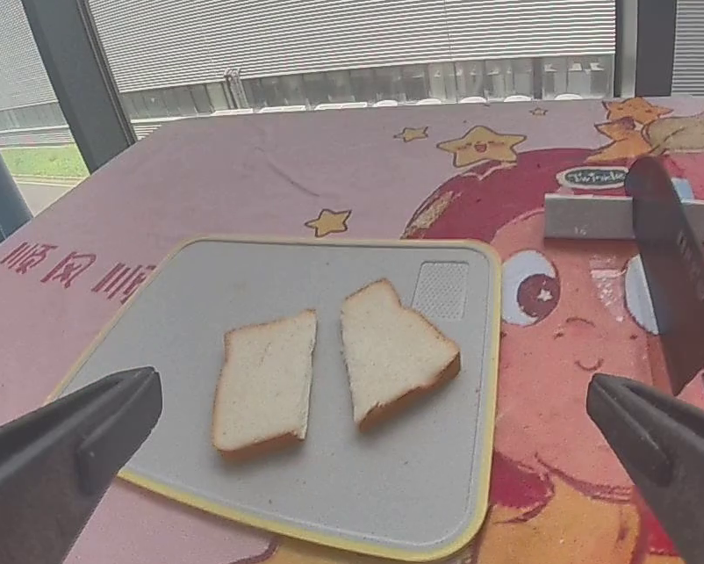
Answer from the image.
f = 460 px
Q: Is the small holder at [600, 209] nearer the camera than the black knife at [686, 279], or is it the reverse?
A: black knife
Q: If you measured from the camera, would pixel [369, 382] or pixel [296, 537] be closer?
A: pixel [296, 537]
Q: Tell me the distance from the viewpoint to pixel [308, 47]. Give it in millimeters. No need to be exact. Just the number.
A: 949
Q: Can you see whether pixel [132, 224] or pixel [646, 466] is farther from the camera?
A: pixel [132, 224]
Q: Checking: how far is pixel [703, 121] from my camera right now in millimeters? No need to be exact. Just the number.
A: 357
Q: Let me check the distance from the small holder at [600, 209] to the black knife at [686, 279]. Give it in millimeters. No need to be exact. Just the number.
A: 97
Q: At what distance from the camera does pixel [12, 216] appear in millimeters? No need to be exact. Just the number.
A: 1589
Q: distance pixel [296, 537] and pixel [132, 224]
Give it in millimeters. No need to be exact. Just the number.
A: 344
